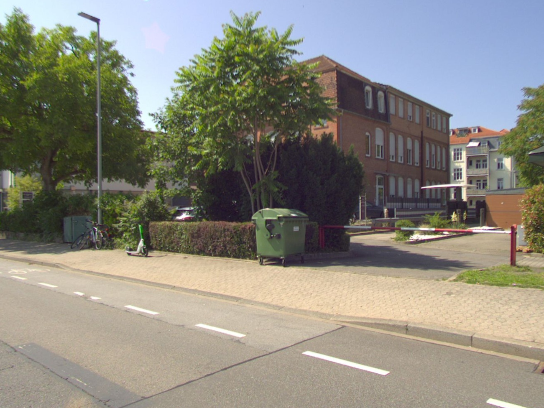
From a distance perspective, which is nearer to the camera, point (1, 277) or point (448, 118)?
point (1, 277)

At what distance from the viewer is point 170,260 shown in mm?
12737

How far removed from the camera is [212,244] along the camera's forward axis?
12.6 meters

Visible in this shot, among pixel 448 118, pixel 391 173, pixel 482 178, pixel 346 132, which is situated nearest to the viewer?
pixel 346 132

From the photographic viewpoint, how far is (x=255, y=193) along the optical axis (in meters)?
14.4

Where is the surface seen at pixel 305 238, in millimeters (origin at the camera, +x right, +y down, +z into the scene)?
(893, 881, 11125)

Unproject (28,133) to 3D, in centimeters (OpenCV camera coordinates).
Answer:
(-1204, -338, 2093)

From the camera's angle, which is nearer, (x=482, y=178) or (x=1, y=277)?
(x=1, y=277)

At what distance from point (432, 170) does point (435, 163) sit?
1.33 m

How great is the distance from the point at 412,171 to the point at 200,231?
3648cm

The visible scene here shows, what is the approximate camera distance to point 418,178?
45.9 meters

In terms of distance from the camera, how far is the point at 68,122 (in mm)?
19449

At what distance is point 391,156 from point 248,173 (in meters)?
30.1

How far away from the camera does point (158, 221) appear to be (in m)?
15.6

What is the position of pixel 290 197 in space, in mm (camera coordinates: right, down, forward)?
(612, -196, 13626)

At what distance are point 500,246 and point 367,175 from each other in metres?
8.12

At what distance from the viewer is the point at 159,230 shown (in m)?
14.5

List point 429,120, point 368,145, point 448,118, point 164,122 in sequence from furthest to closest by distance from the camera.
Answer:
point 448,118
point 429,120
point 368,145
point 164,122

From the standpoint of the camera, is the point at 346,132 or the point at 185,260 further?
the point at 346,132

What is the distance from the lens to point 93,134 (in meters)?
20.9

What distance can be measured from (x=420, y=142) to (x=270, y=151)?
36364 mm

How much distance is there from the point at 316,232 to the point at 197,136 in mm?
4638

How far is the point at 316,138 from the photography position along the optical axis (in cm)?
1345
